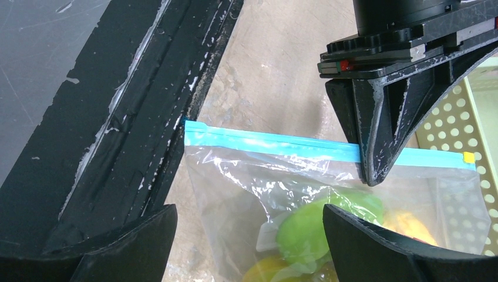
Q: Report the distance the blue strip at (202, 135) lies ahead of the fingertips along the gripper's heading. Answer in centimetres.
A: 3.2cm
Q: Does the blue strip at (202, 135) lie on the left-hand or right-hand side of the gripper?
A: Left
